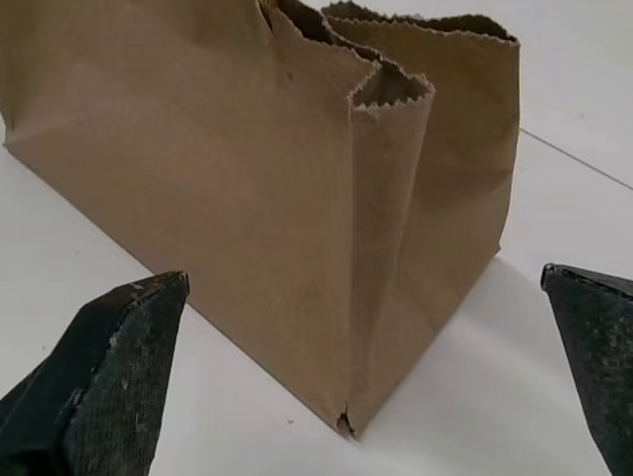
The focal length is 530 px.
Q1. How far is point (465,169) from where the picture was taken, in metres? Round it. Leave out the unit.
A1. 0.17

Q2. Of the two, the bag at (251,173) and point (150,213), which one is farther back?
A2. point (150,213)

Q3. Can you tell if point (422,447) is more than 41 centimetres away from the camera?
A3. No.

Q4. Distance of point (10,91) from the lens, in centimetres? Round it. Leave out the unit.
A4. 22

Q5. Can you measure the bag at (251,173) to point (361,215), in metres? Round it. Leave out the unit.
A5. 0.05

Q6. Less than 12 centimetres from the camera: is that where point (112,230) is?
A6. No.

